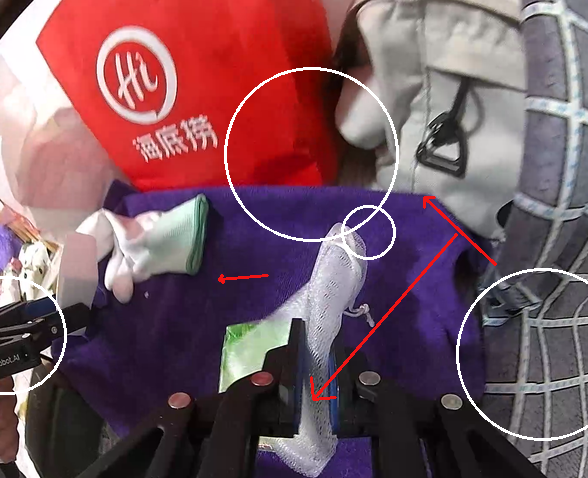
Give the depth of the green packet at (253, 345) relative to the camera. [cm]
about 13.5 cm
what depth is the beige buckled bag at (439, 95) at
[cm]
about 12.3 cm
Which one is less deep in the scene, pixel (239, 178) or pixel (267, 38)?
pixel (267, 38)
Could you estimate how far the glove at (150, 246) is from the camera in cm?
about 22.7 cm
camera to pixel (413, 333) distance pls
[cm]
about 12.3 cm
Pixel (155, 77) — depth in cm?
about 14.2 cm
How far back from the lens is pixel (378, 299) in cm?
about 15.4 cm
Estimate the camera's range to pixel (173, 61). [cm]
about 13.1 cm
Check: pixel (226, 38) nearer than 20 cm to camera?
yes
